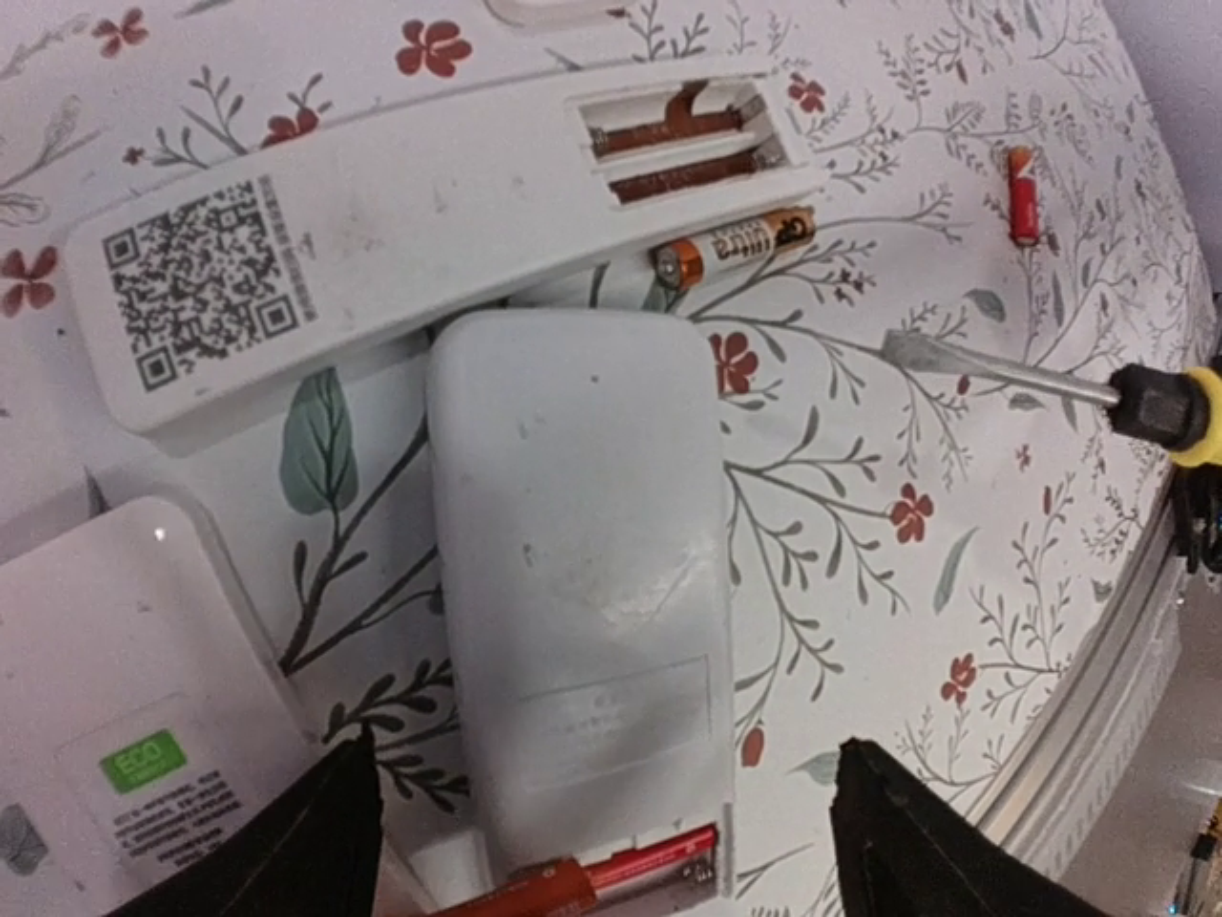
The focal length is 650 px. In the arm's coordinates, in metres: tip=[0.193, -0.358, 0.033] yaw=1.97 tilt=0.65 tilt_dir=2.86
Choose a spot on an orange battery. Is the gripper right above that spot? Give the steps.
Orange battery: at (694, 258)
Going straight down, the gripper lands at: (573, 748)
Gap right in the picture ≈ 0.030 m
Gap up in the picture ≈ 0.092 m
Picture right, in the arm's axes = (cos(yaw), sin(yaw)) = (cos(1.97), sin(1.97)) = (-0.389, 0.921)
Picture up, in the arm's axes = (-sin(yaw), cos(yaw)) = (-0.921, -0.389)
Move = gap right × picture right + gap up × picture up = 0.030 × (-0.389, 0.921) + 0.092 × (-0.921, -0.389) = (-0.096, -0.008) m
Target = tip + move = (0.193, -0.358) + (-0.096, -0.008) = (0.097, -0.366) m
Distance to move = √((-0.096)² + (-0.008)²) = 0.096 m
Lined up (within 0.02 m)? 0.096 ≥ 0.02, so no
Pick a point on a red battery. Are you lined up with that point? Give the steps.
Red battery: at (1024, 201)
Going straight down, the gripper lands at: (573, 748)
Gap right in the picture ≈ 0.185 m
Gap up in the picture ≈ 0.149 m
Picture right, in the arm's axes = (cos(yaw), sin(yaw)) = (cos(1.97), sin(1.97)) = (-0.389, 0.921)
Picture up, in the arm's axes = (-sin(yaw), cos(yaw)) = (-0.921, -0.389)
Move = gap right × picture right + gap up × picture up = 0.185 × (-0.389, 0.921) + 0.149 × (-0.921, -0.389) = (-0.209, 0.112) m
Target = tip + move = (0.193, -0.358) + (-0.209, 0.112) = (-0.016, -0.246) m
Distance to move = √((-0.209)² + 0.112²) = 0.237 m
Lined up (within 0.02 m)? 0.237 ≥ 0.02, so no
